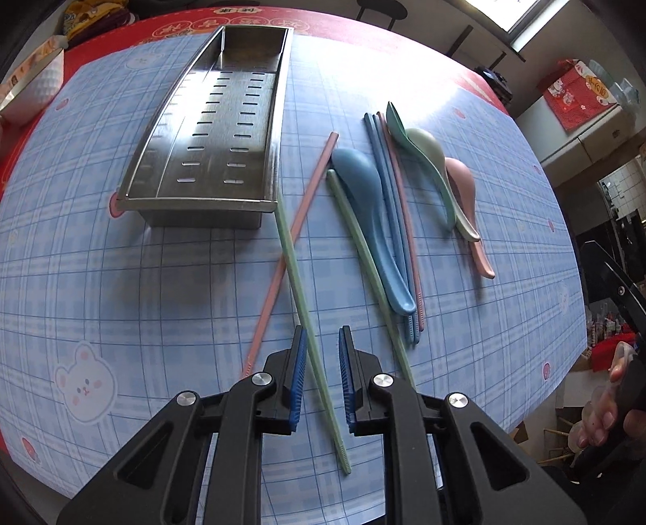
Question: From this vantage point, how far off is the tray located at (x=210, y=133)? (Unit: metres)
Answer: 0.173 metres.

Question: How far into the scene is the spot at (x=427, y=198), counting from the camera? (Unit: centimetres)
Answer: 21.6 centimetres.

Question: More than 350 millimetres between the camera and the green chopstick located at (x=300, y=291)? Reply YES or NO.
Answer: NO.

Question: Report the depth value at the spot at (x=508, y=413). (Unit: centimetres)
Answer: 18.0 centimetres.

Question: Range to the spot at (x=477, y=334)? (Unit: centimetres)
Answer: 19.1 centimetres.

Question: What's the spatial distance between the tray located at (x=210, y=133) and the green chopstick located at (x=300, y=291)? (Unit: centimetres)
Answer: 15.3 centimetres.

